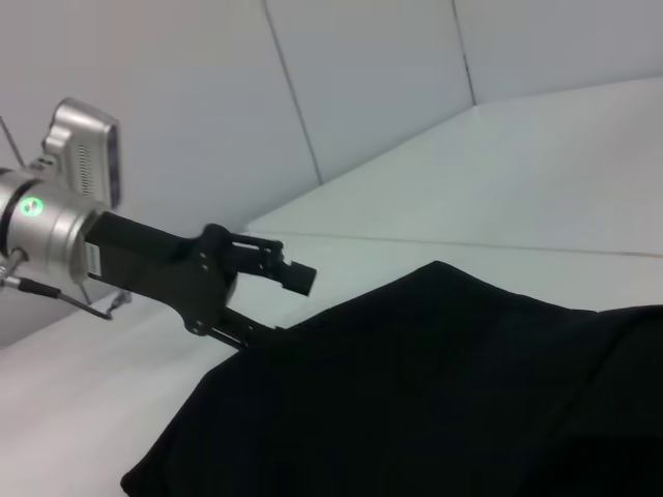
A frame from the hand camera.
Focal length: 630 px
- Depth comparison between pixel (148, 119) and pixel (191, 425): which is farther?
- Pixel (148, 119) sits farther back.
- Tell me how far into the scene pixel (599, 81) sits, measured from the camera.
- Roughly 107 cm.
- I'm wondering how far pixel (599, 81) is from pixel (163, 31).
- Roughly 71 cm in a straight line.
